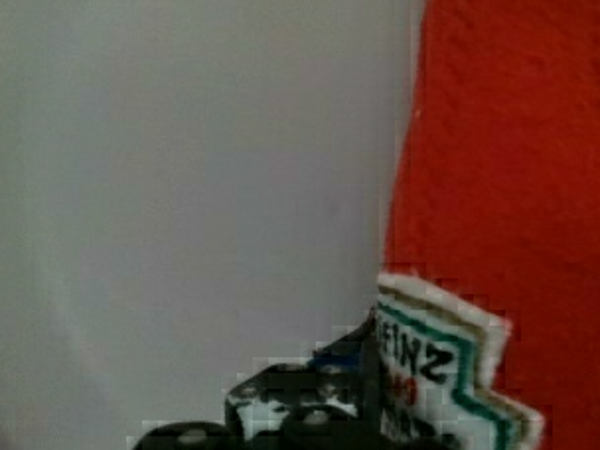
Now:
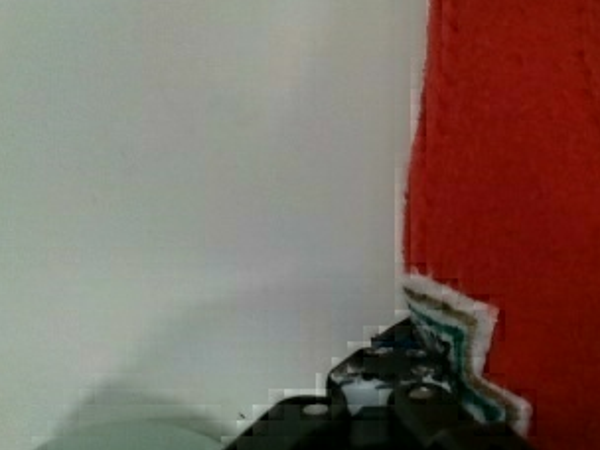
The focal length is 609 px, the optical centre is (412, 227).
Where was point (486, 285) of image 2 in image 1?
moved
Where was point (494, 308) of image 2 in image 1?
moved
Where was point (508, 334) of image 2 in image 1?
moved
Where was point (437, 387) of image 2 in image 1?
on the gripper
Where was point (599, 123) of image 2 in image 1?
moved
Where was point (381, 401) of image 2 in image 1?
on the gripper
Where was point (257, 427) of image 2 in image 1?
on the gripper
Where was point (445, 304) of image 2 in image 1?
moved
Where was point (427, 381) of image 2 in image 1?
on the gripper
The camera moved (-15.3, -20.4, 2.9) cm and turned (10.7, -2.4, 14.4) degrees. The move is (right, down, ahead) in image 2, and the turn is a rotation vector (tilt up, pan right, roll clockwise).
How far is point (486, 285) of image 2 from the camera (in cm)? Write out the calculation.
In image 1: it moved, so can't triangulate
Estimated depth ≈ 13.9 cm
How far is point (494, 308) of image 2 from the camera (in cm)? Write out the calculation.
In image 1: it moved, so can't triangulate
Estimated depth ≈ 13.8 cm
